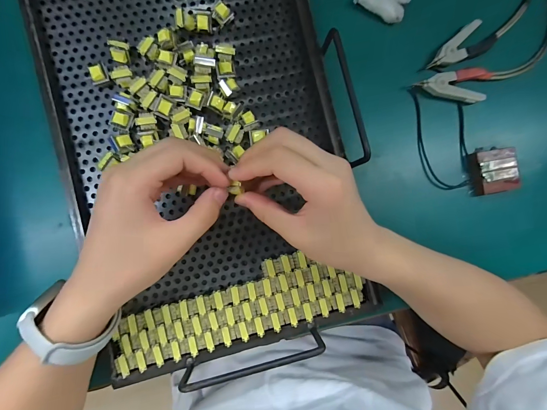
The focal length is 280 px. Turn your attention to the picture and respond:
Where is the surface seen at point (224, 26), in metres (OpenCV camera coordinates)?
(-0.051, -0.189, 0.302)

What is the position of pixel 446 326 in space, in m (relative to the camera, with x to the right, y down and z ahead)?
(0.173, 0.121, 0.284)

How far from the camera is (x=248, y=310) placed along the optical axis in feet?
0.916

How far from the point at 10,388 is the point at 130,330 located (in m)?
0.085

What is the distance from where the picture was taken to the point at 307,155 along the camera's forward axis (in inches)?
7.62

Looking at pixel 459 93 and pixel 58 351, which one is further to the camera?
pixel 459 93

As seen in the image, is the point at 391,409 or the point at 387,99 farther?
the point at 387,99

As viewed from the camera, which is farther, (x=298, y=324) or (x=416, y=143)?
(x=416, y=143)

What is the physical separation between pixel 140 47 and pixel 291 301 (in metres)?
0.288

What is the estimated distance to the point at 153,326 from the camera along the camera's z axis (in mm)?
271

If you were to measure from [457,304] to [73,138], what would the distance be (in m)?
0.400

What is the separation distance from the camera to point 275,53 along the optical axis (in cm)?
30.5

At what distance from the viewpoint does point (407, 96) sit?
0.325 metres

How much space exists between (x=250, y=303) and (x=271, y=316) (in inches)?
0.99

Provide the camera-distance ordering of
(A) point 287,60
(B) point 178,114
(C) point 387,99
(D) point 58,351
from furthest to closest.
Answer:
(C) point 387,99 → (A) point 287,60 → (B) point 178,114 → (D) point 58,351

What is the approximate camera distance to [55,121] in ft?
0.889

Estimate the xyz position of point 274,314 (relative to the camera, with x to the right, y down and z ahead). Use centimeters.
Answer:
(0.1, 10.8, 28.2)

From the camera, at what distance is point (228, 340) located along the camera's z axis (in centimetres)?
27.6

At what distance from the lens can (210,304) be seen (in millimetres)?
277

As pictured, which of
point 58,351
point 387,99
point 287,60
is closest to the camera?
point 58,351

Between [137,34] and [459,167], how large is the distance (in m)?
0.380

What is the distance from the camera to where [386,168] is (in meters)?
0.357

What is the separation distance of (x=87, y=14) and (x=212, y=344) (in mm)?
353
